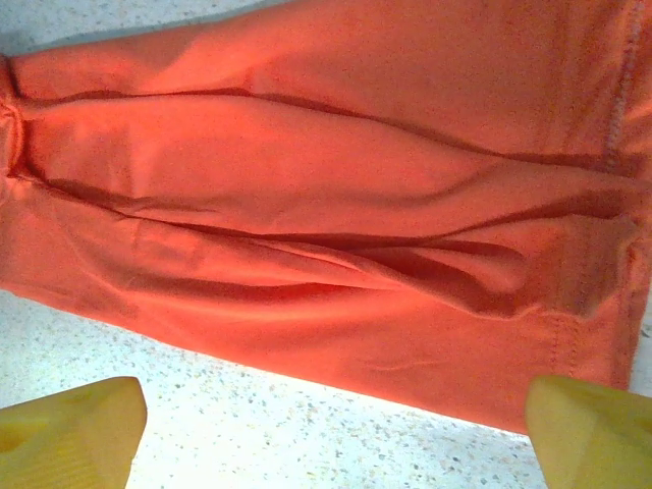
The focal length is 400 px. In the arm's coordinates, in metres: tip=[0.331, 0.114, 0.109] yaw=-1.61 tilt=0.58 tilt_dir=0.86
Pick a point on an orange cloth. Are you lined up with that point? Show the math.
Orange cloth: pixel (377, 198)
Going straight down, the gripper lands at: (430, 303)
Error right in the picture: about -0.025 m
Error up in the picture: about 0.047 m
Picture right, in the arm's axes = (cos(yaw), sin(yaw)) = (cos(-1.61), sin(-1.61)) = (-0.039, -0.999)
Picture up, in the arm's axes = (-sin(yaw), cos(yaw)) = (0.999, -0.039)
Move = error right * picture right + error up * picture up = -0.025 * (-0.039, -0.999) + 0.047 * (0.999, -0.039) = (0.048, 0.023) m
Goal = tip + move = (0.331, 0.114) + (0.048, 0.023) = (0.379, 0.137) m
Length of the move = sqrt(0.048^2 + 0.023^2) = 0.053 m
Lined up (within 0.02 m)? 0.053 >= 0.02, so no
